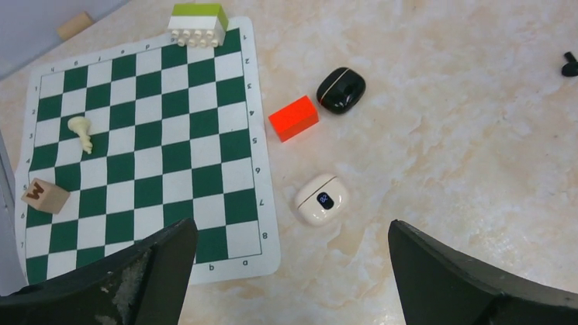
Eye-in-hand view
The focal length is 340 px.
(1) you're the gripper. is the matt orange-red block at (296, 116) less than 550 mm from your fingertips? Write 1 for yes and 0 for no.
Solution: 1
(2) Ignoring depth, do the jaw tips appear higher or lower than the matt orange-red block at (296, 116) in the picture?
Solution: lower
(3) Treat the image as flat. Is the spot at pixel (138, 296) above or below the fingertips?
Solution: below
